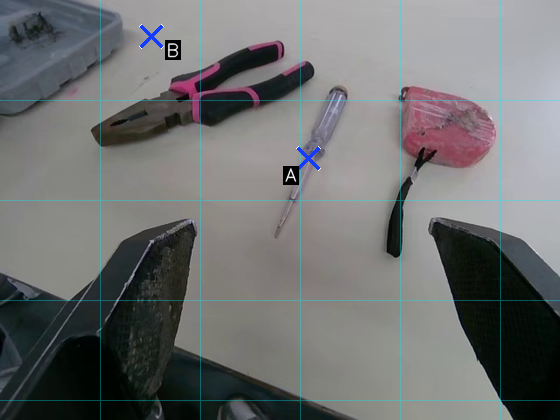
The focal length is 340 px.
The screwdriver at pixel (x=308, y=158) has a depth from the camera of 207 millimeters.
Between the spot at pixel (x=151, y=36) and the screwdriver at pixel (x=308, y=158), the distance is 181 millimeters.
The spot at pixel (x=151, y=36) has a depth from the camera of 279 millimeters.
